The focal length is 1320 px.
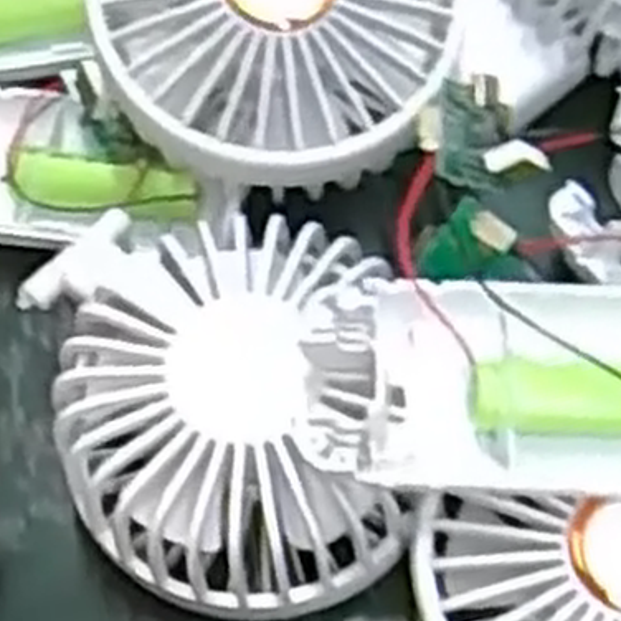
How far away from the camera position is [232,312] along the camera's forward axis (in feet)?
0.934

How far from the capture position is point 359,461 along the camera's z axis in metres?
0.256

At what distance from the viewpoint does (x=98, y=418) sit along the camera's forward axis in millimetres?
277

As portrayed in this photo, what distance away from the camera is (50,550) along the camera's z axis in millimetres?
309

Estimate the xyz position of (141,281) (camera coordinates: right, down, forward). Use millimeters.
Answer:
(-37, -6, 295)

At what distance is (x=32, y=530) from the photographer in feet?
1.019

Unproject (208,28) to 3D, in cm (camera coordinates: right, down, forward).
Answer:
(-2.3, -6.3, 30.2)

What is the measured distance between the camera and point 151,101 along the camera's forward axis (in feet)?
0.991

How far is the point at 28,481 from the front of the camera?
1.032 feet

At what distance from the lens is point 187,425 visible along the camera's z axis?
27.2 cm

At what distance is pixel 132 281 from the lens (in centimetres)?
29.6

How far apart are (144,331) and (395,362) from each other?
5.4 centimetres

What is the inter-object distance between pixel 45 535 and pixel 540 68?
0.170m

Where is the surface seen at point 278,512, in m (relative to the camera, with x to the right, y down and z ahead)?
(-0.007, 0.043, 0.278)

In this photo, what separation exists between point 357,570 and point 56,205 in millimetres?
120

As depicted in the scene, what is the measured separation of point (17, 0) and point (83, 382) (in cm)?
13.4

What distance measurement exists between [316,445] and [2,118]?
152 millimetres
